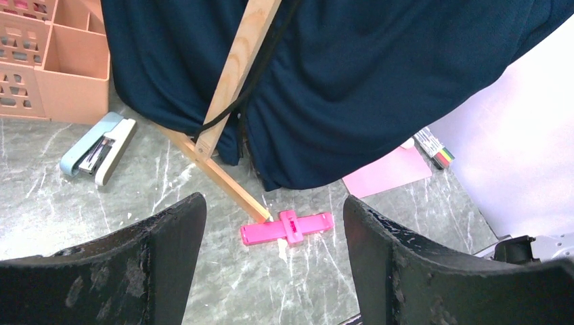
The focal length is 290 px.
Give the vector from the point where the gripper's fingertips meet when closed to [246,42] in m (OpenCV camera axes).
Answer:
(-0.032, -0.136, 0.133)

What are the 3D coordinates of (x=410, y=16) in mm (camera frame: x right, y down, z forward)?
(115, -137, 269)

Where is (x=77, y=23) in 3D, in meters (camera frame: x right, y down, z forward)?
(-0.304, -0.205, 0.420)

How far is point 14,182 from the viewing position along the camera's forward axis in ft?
1.073

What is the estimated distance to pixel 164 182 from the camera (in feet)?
1.339

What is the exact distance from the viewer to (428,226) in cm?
62.1

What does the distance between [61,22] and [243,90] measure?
0.290 meters

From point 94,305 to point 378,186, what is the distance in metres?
0.599

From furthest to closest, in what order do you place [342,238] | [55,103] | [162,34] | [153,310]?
[342,238]
[55,103]
[162,34]
[153,310]

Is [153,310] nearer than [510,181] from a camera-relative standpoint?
Yes

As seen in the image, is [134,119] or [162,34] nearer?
[162,34]

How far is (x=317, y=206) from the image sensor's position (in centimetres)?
51.0

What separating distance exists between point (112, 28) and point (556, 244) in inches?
27.00

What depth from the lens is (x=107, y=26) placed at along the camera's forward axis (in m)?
0.339

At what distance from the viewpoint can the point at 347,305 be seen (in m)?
0.435

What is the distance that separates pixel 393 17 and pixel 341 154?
174mm

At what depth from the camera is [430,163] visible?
2.504ft

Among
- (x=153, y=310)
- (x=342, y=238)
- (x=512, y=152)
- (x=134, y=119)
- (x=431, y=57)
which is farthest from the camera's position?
(x=512, y=152)

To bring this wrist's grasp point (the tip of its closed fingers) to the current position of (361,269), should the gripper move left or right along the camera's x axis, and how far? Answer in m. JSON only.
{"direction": "right", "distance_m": 0.035}

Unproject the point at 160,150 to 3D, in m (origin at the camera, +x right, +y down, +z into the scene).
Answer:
(-0.186, -0.020, 0.431)

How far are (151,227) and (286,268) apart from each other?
1.159ft

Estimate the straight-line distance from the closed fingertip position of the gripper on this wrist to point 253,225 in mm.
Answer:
291

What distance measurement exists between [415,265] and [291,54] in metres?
0.291

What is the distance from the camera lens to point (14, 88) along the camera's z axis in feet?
1.092

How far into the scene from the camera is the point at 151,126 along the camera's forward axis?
0.445 metres

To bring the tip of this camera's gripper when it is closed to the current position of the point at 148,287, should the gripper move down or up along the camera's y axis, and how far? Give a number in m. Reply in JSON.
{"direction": "down", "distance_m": 0.020}
